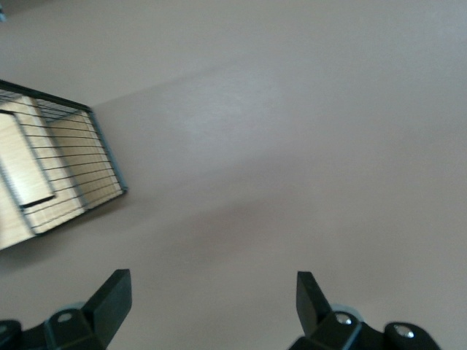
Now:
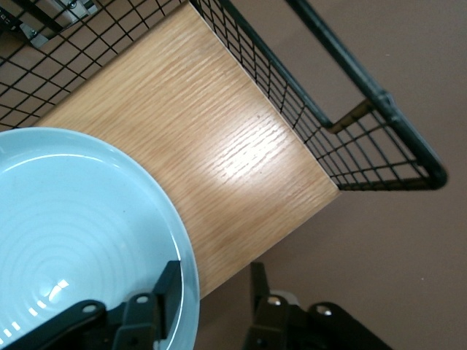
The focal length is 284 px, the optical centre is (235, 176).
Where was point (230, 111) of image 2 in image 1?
[35, 162]
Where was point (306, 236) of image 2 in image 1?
[123, 222]
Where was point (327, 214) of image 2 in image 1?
[140, 211]
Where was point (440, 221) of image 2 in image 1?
[206, 233]
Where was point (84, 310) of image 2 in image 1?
on the gripper
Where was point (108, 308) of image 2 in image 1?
out of view
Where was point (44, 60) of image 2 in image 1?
out of view
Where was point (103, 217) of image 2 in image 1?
out of view
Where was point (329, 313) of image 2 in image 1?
on the gripper
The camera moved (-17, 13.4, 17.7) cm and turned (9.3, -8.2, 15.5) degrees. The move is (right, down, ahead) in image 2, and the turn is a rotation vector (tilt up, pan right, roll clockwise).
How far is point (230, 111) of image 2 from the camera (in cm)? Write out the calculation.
In image 1: (35, 162)
Lens distortion: small
Corrected for the turn = (35, 162) rotated by (-9.3, 8.2, -15.5) degrees = (96, 252)
Parallax in y = 252 - 111 = 141 px
Pixels from centre = 252 - 176 = 76 px
Depth = (focal length * move down - pixels from centre * move ahead) / parallax = (284 * 13.4 - 76 * 17.7) / 141 = (3805.6 - 1345.2) / 141 = 2460.4 / 141 = 17.4 cm
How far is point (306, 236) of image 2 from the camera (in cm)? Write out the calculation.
In image 1: (123, 222)
Lens distortion: small
Corrected for the turn = (123, 222) rotated by (-9.3, 8.2, -15.5) degrees = (186, 291)
Parallax in x = 186 - 306 = -120 px
Pixels from centre = 186 - 235 = -49 px
Depth = (focal length * move right - pixels from centre * move ahead) / parallax = (284 * (-17) - (-49) * 17.7) / (-120) = (-4828 - (-867.3)) / (-120) = -3960.7 / (-120) = 33.0 cm
